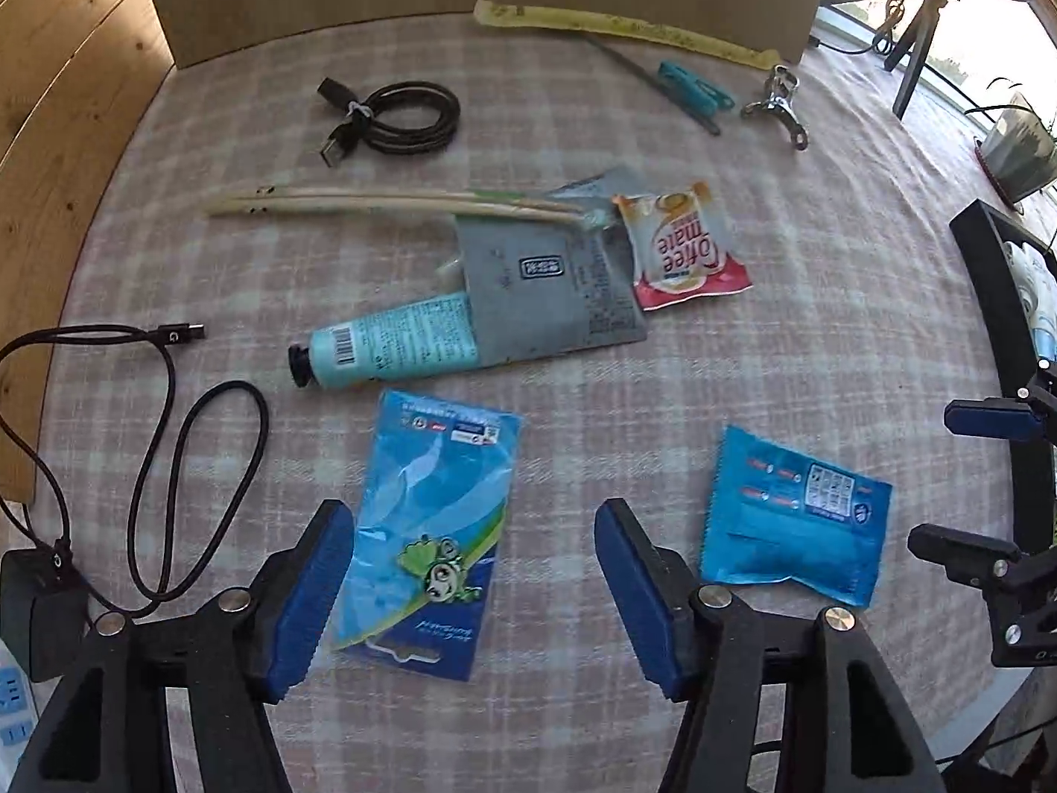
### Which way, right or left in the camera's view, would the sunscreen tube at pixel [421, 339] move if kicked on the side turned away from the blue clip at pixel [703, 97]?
right

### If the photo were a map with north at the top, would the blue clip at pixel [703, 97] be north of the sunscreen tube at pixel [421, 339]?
yes

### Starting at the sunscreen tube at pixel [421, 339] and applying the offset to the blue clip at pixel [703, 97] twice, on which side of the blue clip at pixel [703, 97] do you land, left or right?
right

